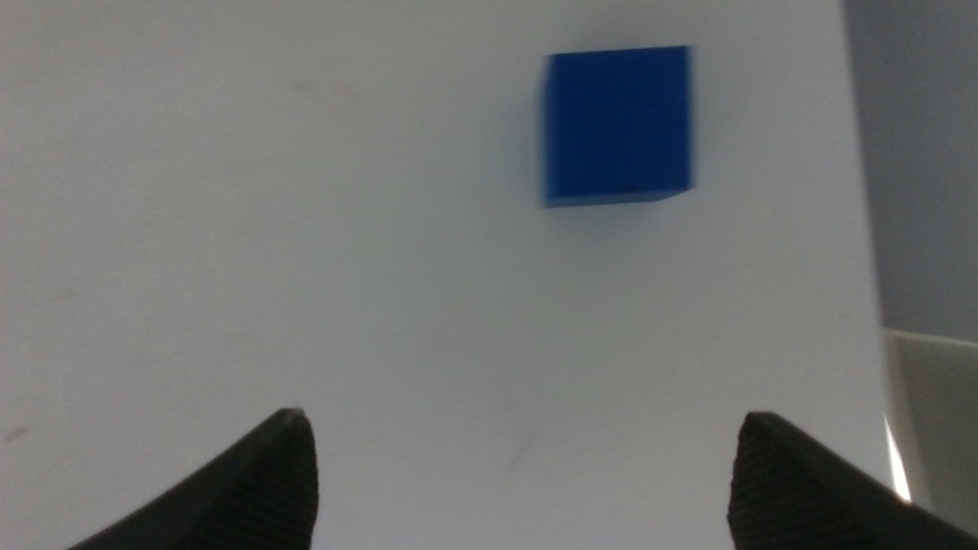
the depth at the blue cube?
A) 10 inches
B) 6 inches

A

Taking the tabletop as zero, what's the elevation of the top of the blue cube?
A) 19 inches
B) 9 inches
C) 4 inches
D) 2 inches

D

